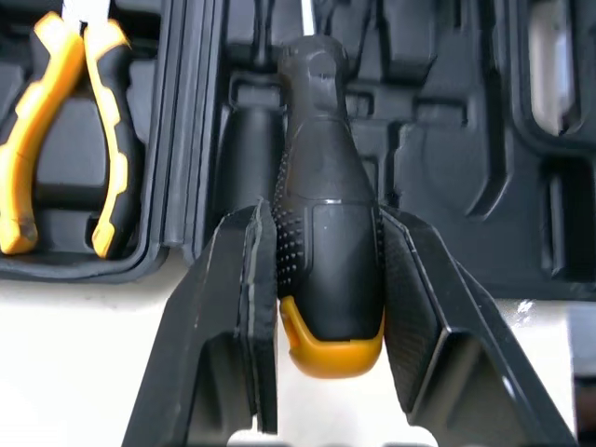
From where the picture was taken, point 229,184 is about 149 millimeters away.
From the viewpoint of this photo, point 370,208 is 82 millimeters away.
In the comparison between point 492,49 and point 401,256, the closer to the camera is point 401,256.
Of point 369,232 and point 569,293, the one farther from the camera is point 569,293.
From point 229,184 to point 370,208 it is 81 millimeters.
The distance from point 341,121 to point 492,49 is 123 millimeters.
